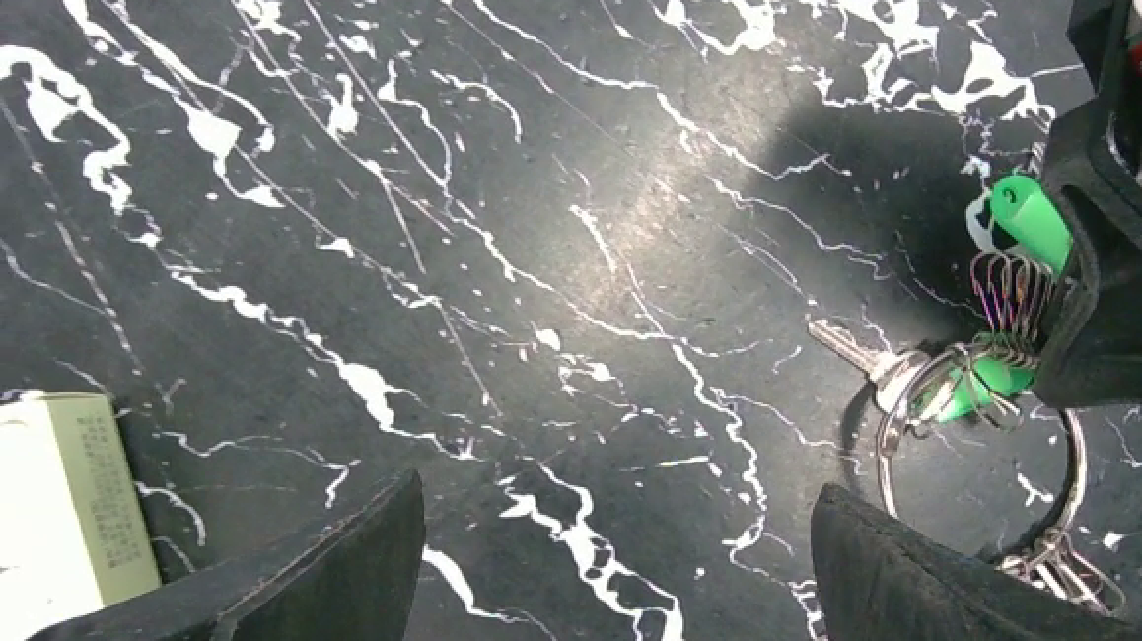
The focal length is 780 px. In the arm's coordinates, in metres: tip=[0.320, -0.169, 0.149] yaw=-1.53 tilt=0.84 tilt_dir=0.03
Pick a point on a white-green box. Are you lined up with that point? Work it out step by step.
White-green box: pixel (75, 555)
Going straight down, the gripper lands at: (611, 440)
Offset right in the picture ~ -0.176 m
Offset up in the picture ~ -0.036 m
Picture right, in the arm's axes = (cos(yaw), sin(yaw)) = (cos(-1.53), sin(-1.53)) = (0.041, -0.999)
Picture up, in the arm's axes = (-sin(yaw), cos(yaw)) = (0.999, 0.041)
Move = offset right * picture right + offset up * picture up = -0.176 * (0.041, -0.999) + (-0.036) * (0.999, 0.041) = (-0.043, 0.174) m
New position = tip + move = (0.320, -0.169) + (-0.043, 0.174) = (0.277, 0.005) m
Length of the move = sqrt((-0.043)**2 + 0.174**2) = 0.179 m
Lined up (within 0.02 m)? 0.179 >= 0.02, so no
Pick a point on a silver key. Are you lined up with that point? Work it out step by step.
Silver key: pixel (888, 371)
Going straight down, the gripper lands at: (611, 440)
Offset right in the picture ~ 0.100 m
Offset up in the picture ~ 0.025 m
Picture right, in the arm's axes = (cos(yaw), sin(yaw)) = (cos(-1.53), sin(-1.53)) = (0.041, -0.999)
Picture up, in the arm's axes = (-sin(yaw), cos(yaw)) = (0.999, 0.041)
Move = offset right * picture right + offset up * picture up = 0.100 * (0.041, -0.999) + 0.025 * (0.999, 0.041) = (0.029, -0.099) m
New position = tip + move = (0.320, -0.169) + (0.029, -0.099) = (0.349, -0.268) m
Length of the move = sqrt(0.029**2 + (-0.099)**2) = 0.103 m
Lined up (within 0.02 m)? 0.103 >= 0.02, so no
